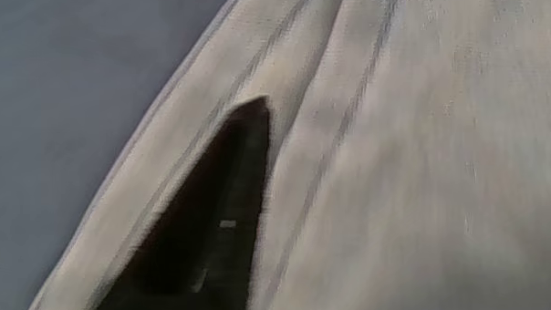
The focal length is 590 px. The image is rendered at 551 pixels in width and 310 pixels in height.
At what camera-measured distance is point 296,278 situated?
0.640 feet

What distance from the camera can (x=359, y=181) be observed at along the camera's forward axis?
19.6 centimetres

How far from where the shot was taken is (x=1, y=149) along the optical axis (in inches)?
7.86

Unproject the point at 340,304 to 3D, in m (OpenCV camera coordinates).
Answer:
(0.022, 0.050, 0.197)

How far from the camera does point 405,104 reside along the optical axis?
0.19 metres

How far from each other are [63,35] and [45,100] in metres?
0.02

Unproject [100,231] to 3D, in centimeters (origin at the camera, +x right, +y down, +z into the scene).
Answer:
(-5.6, 2.5, 20.3)

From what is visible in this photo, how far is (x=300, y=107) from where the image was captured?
0.19 metres

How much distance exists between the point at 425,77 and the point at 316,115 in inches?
1.51

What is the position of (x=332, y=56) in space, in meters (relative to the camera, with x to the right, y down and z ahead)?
(0.019, -0.032, 0.187)

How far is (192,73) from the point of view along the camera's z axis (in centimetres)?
18.6

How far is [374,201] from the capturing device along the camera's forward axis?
19.7 cm

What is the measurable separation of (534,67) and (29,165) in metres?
0.17

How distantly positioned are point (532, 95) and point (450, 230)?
55 millimetres

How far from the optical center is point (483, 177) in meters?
0.20

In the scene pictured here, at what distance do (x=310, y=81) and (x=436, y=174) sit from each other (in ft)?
0.18

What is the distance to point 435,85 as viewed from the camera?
0.624 feet

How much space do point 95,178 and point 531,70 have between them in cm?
14.9
